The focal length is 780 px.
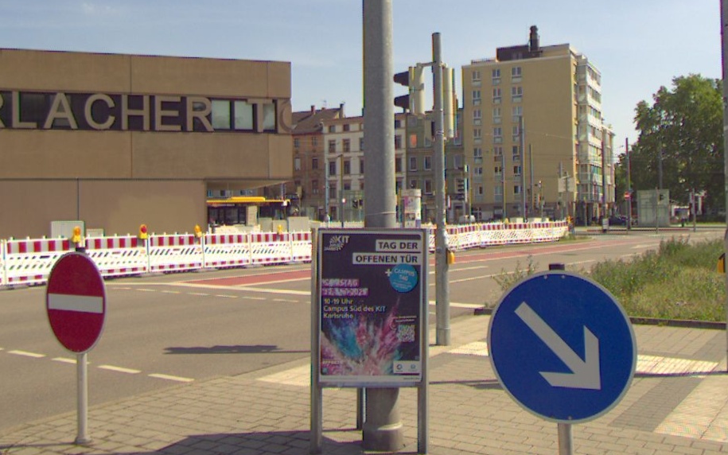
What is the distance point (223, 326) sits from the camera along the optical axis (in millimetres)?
9923

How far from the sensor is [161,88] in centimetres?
3017

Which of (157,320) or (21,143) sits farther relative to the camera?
(21,143)

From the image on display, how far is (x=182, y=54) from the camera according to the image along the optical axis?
30.4 meters

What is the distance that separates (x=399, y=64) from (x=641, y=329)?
4239mm

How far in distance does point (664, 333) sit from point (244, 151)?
2390 cm

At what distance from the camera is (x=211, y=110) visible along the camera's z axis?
31.1m

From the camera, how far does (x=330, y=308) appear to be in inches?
176

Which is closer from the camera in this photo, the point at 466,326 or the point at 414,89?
the point at 414,89

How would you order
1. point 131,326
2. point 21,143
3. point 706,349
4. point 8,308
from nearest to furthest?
point 706,349
point 131,326
point 8,308
point 21,143

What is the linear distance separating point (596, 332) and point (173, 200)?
76.8 feet

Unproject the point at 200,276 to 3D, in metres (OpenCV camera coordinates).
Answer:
(-3.57, 1.02, 16.92)

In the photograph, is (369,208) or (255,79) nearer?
(369,208)

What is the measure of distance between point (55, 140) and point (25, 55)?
10.5 feet

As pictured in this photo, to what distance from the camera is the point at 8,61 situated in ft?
92.3

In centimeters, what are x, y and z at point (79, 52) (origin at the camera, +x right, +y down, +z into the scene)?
(-1084, -640, 2902)

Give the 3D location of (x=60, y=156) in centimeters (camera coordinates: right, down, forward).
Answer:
(-1145, -257, 2884)

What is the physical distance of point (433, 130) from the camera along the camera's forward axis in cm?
906

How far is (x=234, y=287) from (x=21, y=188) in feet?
56.9

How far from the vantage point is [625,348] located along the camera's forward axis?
27.3 ft

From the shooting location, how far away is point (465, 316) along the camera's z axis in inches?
423

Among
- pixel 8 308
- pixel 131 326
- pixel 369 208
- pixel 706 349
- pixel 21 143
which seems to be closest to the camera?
pixel 369 208

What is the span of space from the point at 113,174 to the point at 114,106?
2.53 metres
